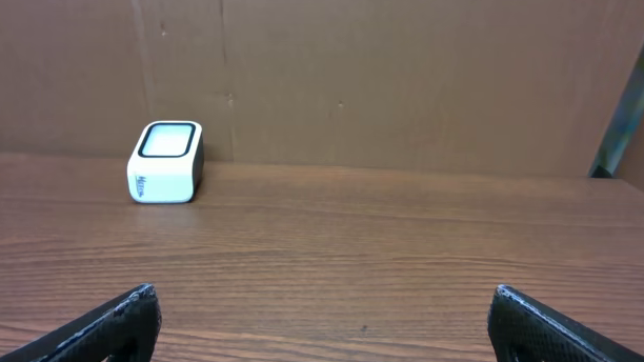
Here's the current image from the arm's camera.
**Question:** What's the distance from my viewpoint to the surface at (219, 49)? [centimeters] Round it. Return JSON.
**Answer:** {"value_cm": 56}

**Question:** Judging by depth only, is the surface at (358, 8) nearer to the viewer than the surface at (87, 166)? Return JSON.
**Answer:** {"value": true}

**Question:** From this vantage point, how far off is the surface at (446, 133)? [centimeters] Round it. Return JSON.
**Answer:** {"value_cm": 59}

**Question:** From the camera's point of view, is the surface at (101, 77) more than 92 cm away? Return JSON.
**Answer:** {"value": false}

